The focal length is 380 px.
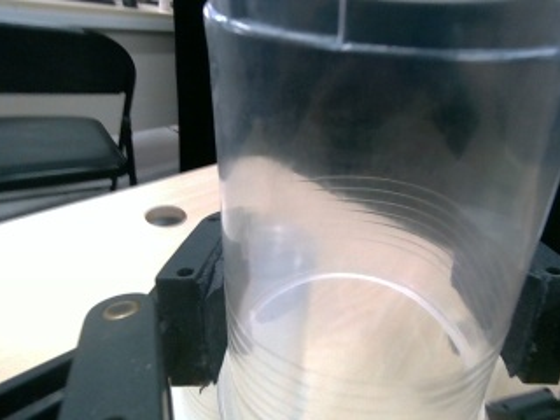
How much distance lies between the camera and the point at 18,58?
0.883 meters

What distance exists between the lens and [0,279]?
0.369m

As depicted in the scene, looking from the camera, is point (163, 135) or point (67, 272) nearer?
point (67, 272)

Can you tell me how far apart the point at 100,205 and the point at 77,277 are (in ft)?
0.438

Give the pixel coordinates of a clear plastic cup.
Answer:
(382, 217)

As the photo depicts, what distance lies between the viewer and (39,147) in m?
1.078

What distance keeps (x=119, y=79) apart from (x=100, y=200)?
0.630 metres

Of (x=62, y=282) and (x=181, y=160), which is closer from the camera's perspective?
(x=62, y=282)

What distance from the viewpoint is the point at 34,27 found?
0.862 meters

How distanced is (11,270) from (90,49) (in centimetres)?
73.3

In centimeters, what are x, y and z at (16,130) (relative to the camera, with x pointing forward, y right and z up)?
(114.2, -74.7, 22.7)

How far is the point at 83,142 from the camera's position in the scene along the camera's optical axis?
1150 mm

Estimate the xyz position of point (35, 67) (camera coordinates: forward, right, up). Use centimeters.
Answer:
(90.7, -55.3, 32.5)

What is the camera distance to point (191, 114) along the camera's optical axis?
4.757 ft

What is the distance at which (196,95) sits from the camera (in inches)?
55.18

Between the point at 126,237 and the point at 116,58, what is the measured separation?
0.704 meters

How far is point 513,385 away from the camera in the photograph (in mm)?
332
